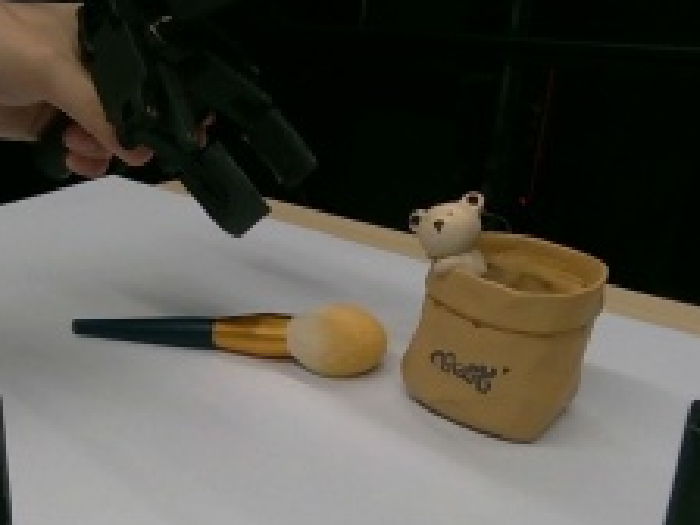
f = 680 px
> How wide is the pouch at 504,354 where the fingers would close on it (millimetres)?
about 73 mm
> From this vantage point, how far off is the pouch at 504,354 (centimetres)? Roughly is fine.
about 30 cm
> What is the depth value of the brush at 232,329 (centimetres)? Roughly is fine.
about 39 cm
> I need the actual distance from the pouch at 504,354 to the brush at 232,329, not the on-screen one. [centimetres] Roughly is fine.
about 15 cm
